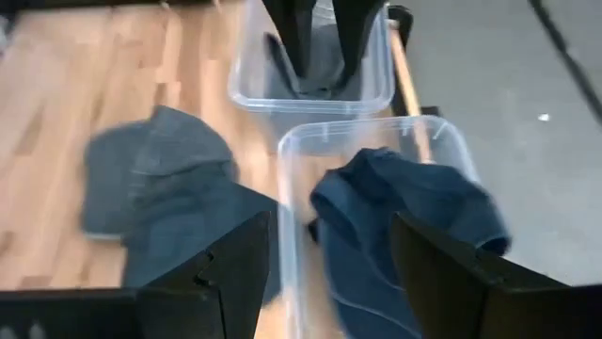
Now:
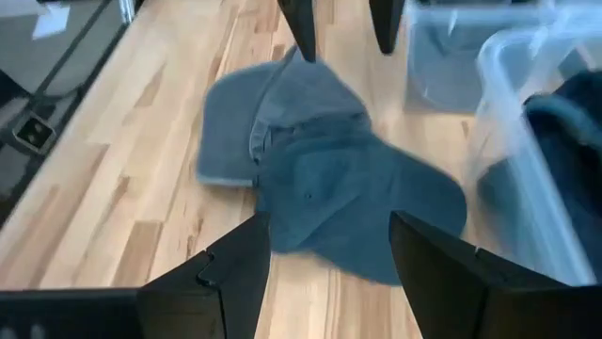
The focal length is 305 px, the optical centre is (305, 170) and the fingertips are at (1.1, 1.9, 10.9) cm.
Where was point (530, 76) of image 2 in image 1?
[330, 152]
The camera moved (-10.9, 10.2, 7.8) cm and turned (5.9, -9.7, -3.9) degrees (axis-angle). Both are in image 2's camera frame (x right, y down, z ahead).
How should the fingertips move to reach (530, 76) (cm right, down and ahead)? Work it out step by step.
In image 1: (330, 152)
Lens distortion: small
Without the rotation = (330, 152) rotated by (-5.9, 9.7, 3.9) degrees = (383, 187)
Disparity in x = 383 − 530 = -147 px
Pixels from centre = 383 − 305 = 78 px
Depth = (focal length × move right − pixels from centre × move ahead) / disparity = (305 × (-10.9) − 78 × 7.8) / (-147) = (-3324.5 − 608.4) / (-147) = -3932.9 / (-147) = 26.8 cm
Right of the camera ≈ 20.1 cm
Down from the camera ≈ -8.3 cm
From the fingertips = (right, down, depth) − fingertips = (20.1, -8.3, 26.8) − (1.1, 1.9, 10.9) = (19.0, -10.2, 15.9) cm
Between the fingers? no
